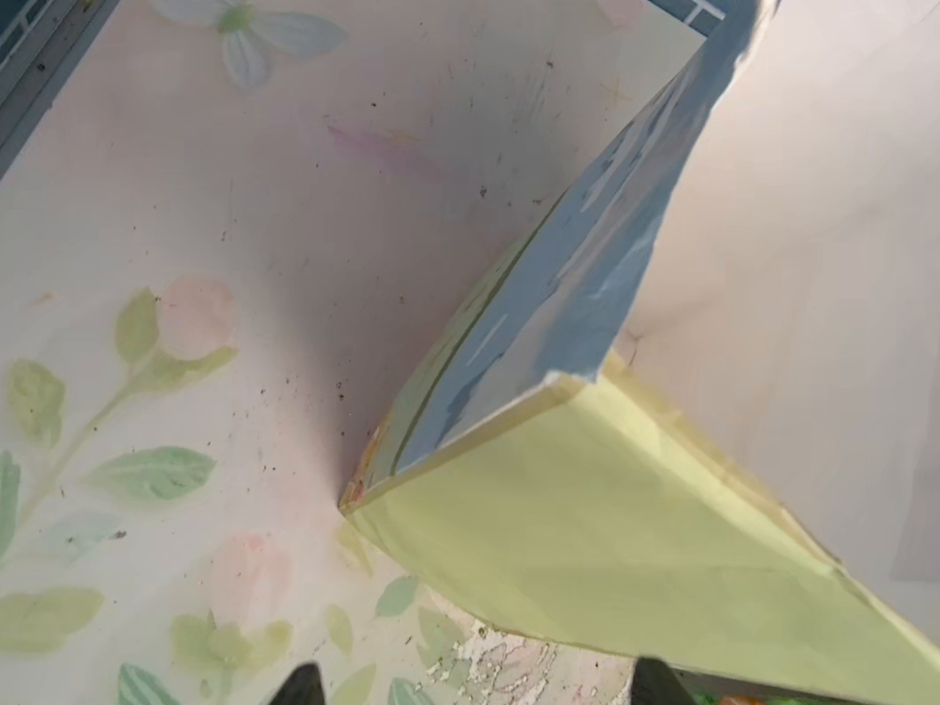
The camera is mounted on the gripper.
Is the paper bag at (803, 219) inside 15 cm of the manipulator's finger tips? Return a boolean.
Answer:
false
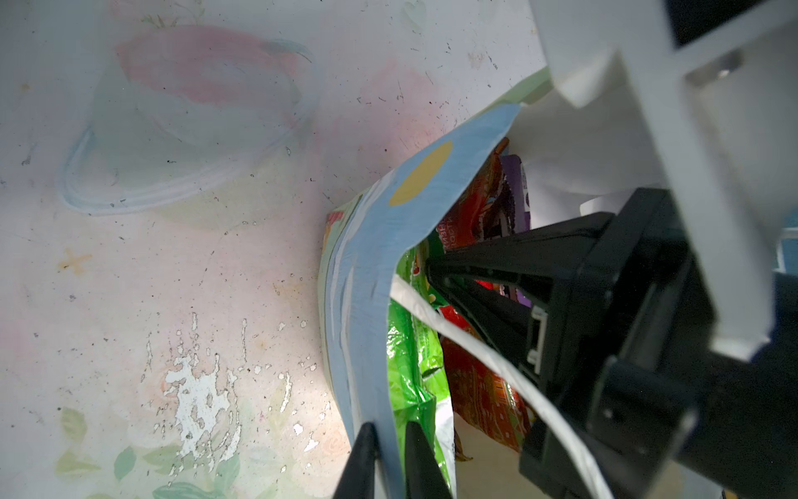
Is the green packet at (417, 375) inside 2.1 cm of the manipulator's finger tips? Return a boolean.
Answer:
false
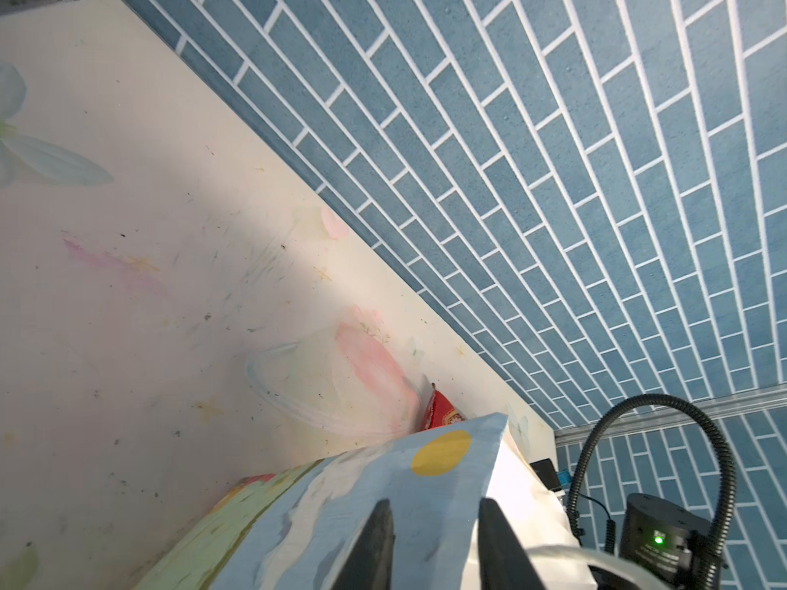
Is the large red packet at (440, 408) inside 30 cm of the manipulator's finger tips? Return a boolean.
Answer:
false
